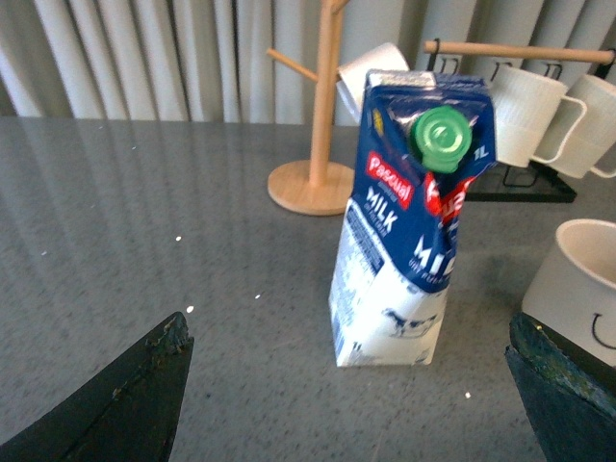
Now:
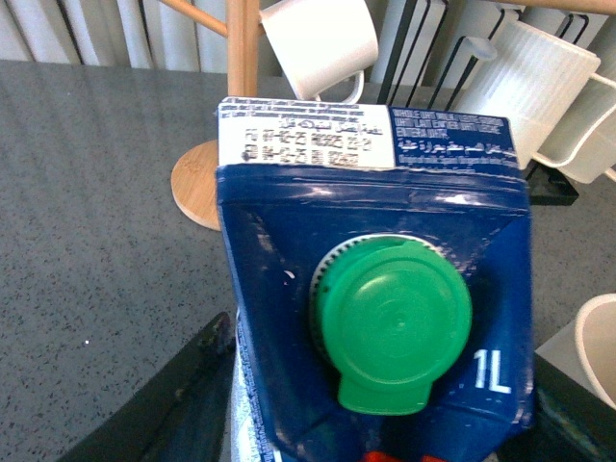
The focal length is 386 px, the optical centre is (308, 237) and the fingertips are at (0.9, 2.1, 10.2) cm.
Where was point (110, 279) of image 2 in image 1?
[235, 240]
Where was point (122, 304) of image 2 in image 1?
[245, 253]
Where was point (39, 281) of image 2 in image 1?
[190, 239]
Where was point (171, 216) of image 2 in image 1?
[270, 206]
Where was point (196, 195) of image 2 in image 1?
[287, 192]
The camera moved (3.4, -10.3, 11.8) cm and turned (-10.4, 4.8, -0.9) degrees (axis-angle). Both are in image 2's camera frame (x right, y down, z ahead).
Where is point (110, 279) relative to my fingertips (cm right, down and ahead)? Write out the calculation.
Same point in image 1: (235, 240)
Lens distortion: small
Without the rotation = (235, 240) rotated by (10.4, -4.8, 0.9) degrees = (200, 167)
Parallax in y = 167 - 279 = -112 px
Pixels from centre = 167 - 237 = -70 px
Depth = (focal length × move down - pixels from centre × move ahead) / parallax = (386 × (-10.3) - (-70) × 11.8) / (-112) = (-3975.8 - (-826)) / (-112) = -3149.8 / (-112) = 28.1 cm
Right of the camera ≈ -14.6 cm
Down from the camera ≈ 3.1 cm
Offset = (right, down, depth) - fingertips = (-14.6, 3.1, 28.1) - (0.9, 2.1, 10.2) = (-15.5, 1.0, 17.9) cm
Is that point where the fingertips would close? no
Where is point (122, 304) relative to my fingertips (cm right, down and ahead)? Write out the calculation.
Same point in image 1: (245, 253)
Lens distortion: small
Without the rotation = (245, 253) rotated by (10.4, -4.8, 0.9) degrees = (211, 181)
Parallax in y = 181 - 304 = -123 px
Pixels from centre = 181 - 237 = -56 px
Depth = (focal length × move down - pixels from centre × move ahead) / parallax = (386 × (-10.3) - (-56) × 11.8) / (-123) = (-3975.8 - (-660.8)) / (-123) = -3315 / (-123) = 27.0 cm
Right of the camera = (x - centre x) × depth / focal length = (122 - 308) × 27.0 / 386 = -13.0 cm
Down from the camera = (y - centre y) × depth / focal length = (304 - 237) × 27.0 / 386 = 4.7 cm
Offset = (right, down, depth) - fingertips = (-13.0, 4.7, 27.0) - (0.9, 2.1, 10.2) = (-13.9, 2.6, 16.8) cm
Is that point where the fingertips would close? no
